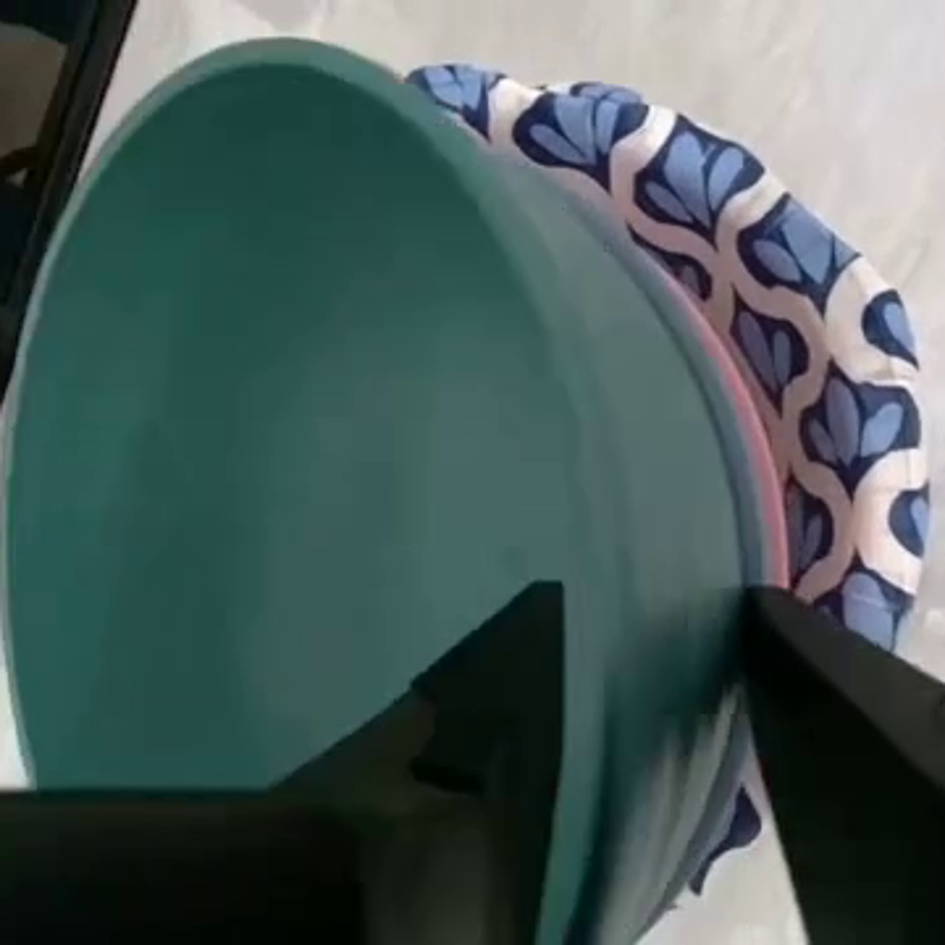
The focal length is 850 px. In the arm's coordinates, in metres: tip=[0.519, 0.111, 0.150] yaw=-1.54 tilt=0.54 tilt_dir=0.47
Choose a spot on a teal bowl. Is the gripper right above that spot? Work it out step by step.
Teal bowl: at (326, 450)
Where the gripper would land: (643, 620)
Offset right in the image ~ -0.074 m
Offset up in the image ~ 0.032 m
Image right, in the arm's axes = (cos(yaw), sin(yaw)) = (cos(-1.54), sin(-1.54)) = (0.031, -1.000)
Image up, in the arm's axes = (-sin(yaw), cos(yaw)) = (1.000, 0.031)
Move = offset right * image right + offset up * image up = -0.074 * (0.031, -1.000) + 0.032 * (1.000, 0.031) = (0.030, 0.075) m
Goal = tip + move = (0.519, 0.111) + (0.030, 0.075) = (0.549, 0.186) m
Distance to move = sqrt(0.030**2 + 0.075**2) = 0.081 m
Lined up (within 0.02 m)? 0.081 >= 0.02, so no
